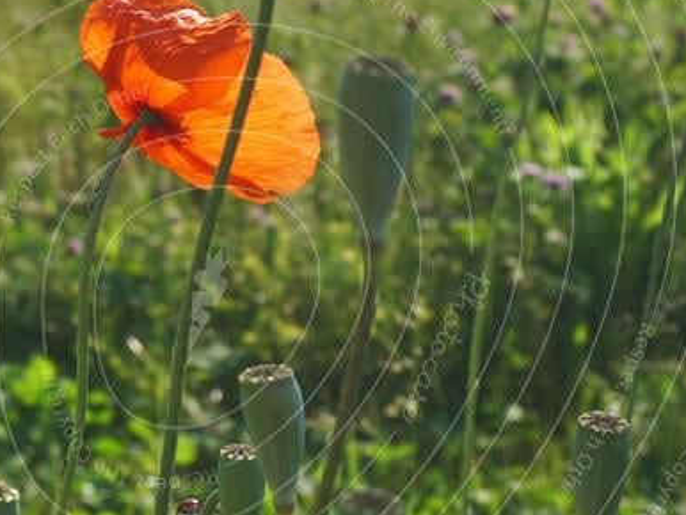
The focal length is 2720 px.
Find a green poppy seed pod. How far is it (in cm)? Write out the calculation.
Pixel: (375, 135)
Edges: (374, 244), (377, 57)
Apparent size = √((377 - 374)² + (244 - 57)²) = 187 px
True size ≈ 2.1 cm
Distance = focal length · true size / apparent size = 2720 · 2.1 / 187 = 30.5 cm
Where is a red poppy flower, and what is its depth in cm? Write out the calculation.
Pixel: (198, 91)
Edges: (91, 4), (308, 180)
Apparent size = √((308 - 91)² + (180 - 4)²) = 279 px
True size ≈ 3.8 cm
Distance = focal length · true size / apparent size = 2720 · 3.8 / 279 = 37.0 cm
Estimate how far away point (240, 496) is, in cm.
33.4
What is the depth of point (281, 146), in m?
0.372
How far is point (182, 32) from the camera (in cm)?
36.8
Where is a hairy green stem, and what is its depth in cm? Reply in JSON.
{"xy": [175, 427], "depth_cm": 33.9}
